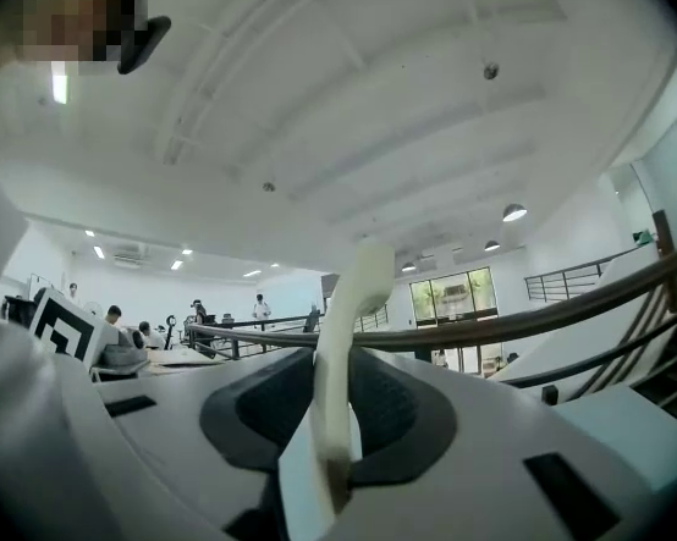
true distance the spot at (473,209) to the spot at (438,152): 278cm
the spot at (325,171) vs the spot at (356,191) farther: the spot at (356,191)
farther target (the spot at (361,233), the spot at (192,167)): the spot at (361,233)
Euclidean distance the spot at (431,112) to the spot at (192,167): 433cm
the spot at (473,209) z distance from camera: 477cm
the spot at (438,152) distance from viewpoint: 307cm
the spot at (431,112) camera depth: 224cm
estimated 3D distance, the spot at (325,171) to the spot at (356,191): 102cm
